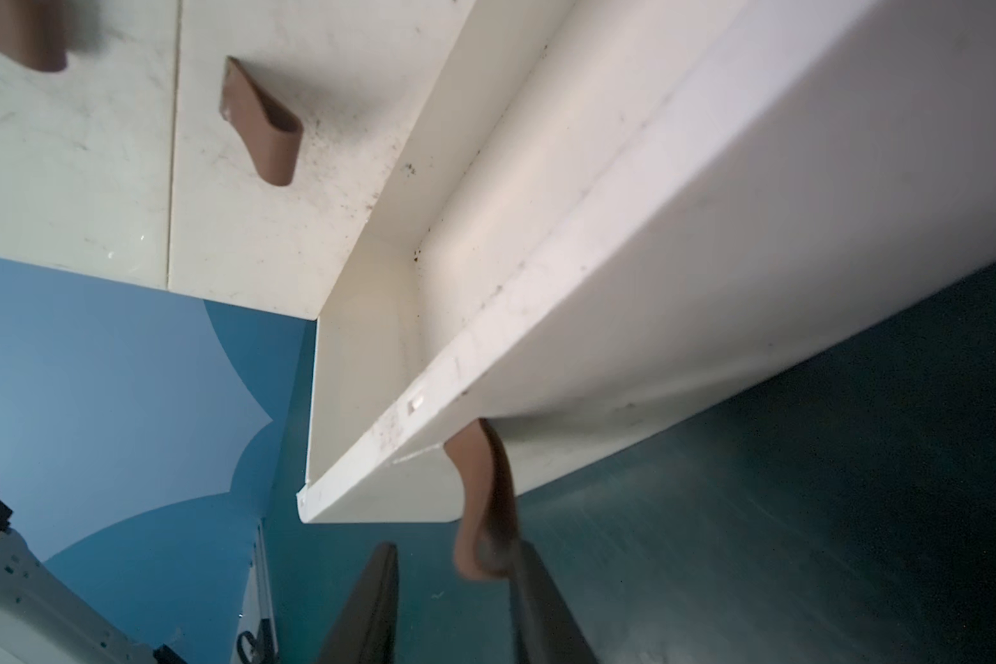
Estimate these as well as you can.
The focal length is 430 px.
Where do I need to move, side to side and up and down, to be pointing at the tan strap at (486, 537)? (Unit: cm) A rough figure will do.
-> right: 1 cm and up: 0 cm
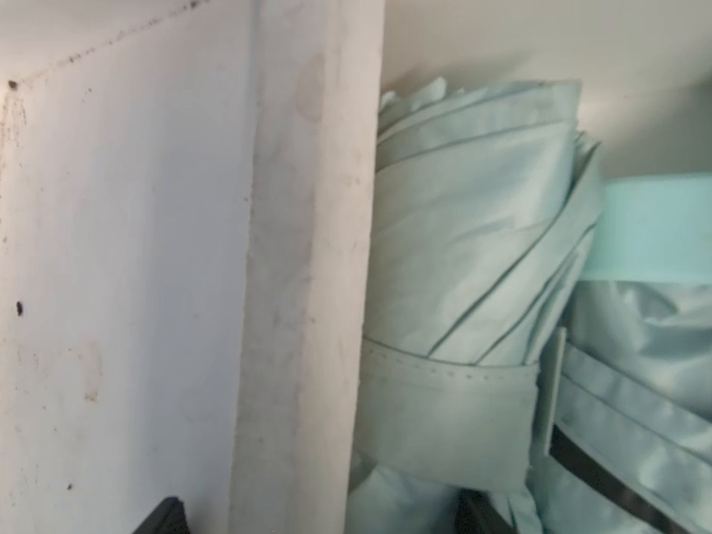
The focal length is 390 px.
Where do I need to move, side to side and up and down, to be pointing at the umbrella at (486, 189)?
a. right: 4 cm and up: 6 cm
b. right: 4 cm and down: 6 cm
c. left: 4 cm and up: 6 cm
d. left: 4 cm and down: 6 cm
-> a
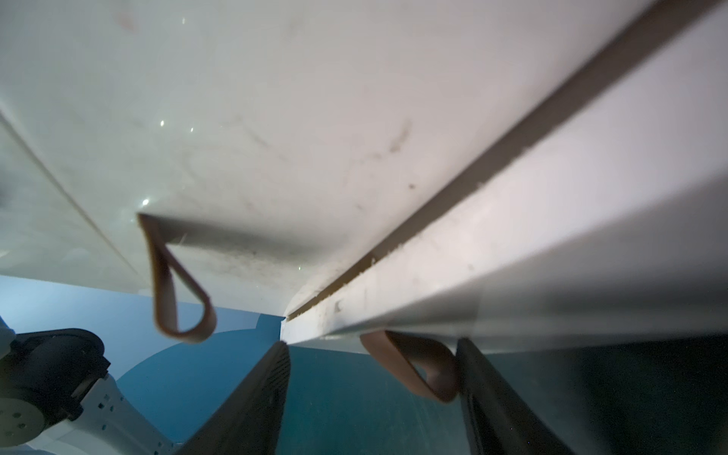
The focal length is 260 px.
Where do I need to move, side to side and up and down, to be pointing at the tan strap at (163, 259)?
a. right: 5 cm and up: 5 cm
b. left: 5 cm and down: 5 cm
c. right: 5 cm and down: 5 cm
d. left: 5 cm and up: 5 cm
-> d
